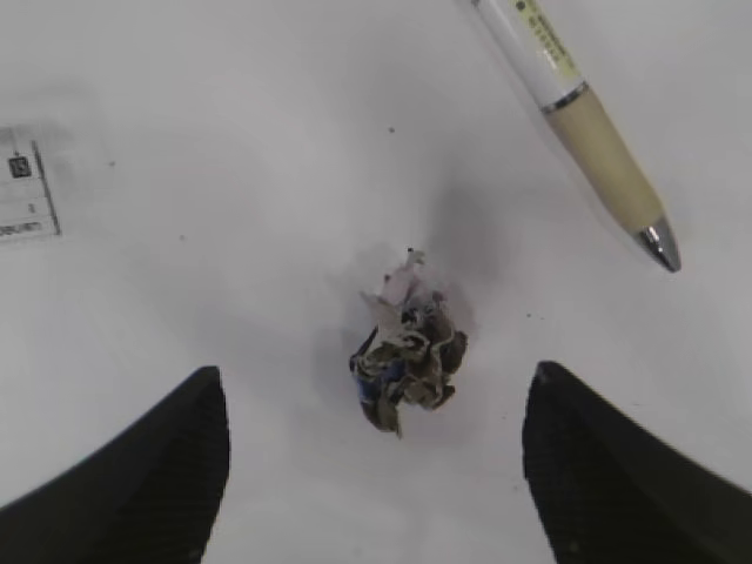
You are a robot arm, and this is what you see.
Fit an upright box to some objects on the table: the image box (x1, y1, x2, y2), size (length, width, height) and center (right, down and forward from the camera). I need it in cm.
crumpled dark wrapper: [349, 249, 468, 437]; [4.8, 2.7, 2.5]; [0.8, 1.9, 15.4] cm

